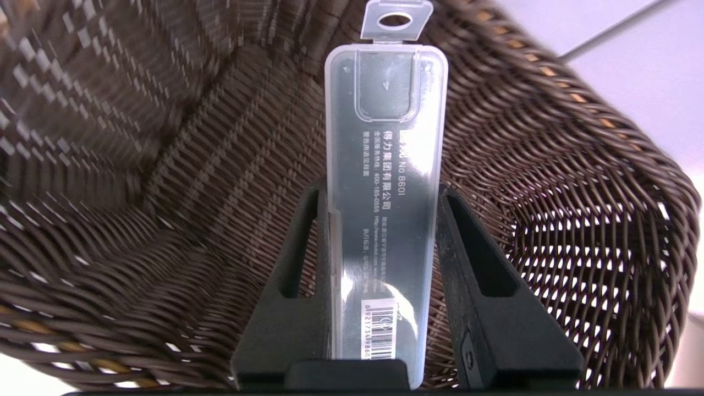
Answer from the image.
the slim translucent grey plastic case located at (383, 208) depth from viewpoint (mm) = 157
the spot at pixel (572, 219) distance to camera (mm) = 226
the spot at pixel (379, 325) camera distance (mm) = 168
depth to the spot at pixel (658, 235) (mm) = 189
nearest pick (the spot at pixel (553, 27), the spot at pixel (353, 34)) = spot at pixel (553, 27)
